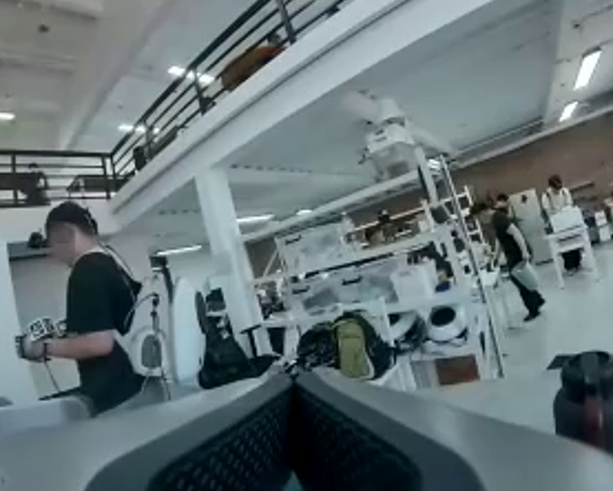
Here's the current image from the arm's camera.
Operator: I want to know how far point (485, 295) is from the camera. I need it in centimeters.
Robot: 238
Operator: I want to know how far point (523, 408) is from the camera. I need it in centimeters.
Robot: 69
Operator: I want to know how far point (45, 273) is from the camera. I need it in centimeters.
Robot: 450
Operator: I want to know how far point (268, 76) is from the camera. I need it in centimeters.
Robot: 237
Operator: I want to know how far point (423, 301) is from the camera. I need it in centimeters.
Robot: 217
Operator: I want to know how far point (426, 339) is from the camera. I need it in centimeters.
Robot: 220
